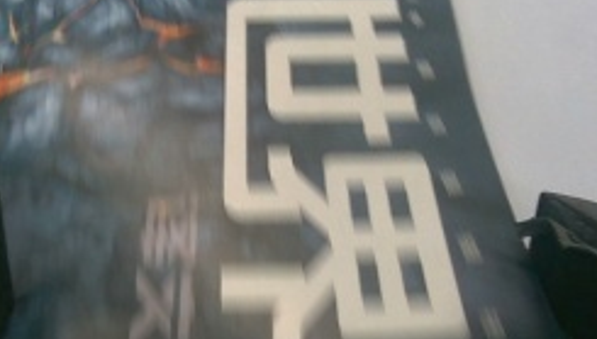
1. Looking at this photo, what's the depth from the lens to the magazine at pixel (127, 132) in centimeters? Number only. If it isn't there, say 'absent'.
9.9
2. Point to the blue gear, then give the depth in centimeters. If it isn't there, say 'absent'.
absent
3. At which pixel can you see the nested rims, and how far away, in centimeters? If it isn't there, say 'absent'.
absent
